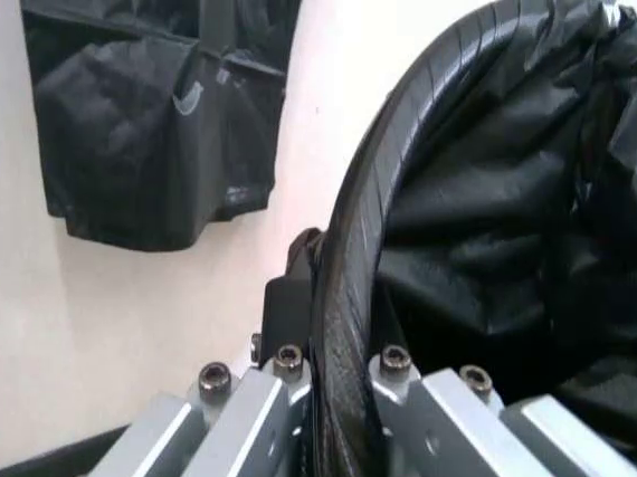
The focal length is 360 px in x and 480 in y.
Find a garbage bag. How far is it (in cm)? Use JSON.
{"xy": [159, 94], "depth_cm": 30.1}
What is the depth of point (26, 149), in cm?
35.9
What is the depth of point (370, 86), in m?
0.552
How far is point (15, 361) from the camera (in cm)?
44.0
